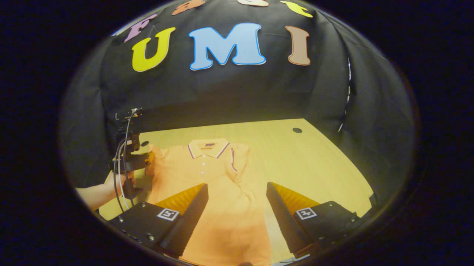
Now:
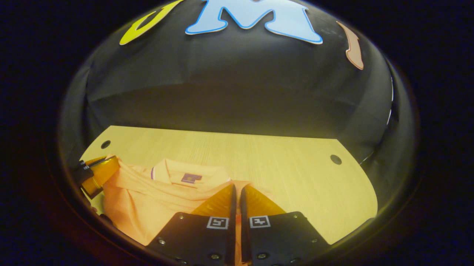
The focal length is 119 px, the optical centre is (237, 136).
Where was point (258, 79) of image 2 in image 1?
[234, 93]
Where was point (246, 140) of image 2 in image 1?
[235, 126]
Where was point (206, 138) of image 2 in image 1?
[213, 128]
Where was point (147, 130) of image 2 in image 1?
[175, 130]
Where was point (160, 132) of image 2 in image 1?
[185, 130]
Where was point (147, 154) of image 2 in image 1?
[182, 140]
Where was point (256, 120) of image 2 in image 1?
[239, 114]
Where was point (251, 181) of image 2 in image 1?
[238, 142]
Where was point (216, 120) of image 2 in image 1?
[217, 118]
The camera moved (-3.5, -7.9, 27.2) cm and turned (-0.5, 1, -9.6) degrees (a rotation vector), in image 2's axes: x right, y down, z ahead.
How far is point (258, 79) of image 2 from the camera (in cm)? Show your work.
In image 1: (234, 93)
Lens distortion: too large to triangulate
Estimated depth ≈ 25.6 cm
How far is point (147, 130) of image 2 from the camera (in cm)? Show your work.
In image 1: (175, 130)
Lens distortion: too large to triangulate
Estimated depth ≈ 32.7 cm
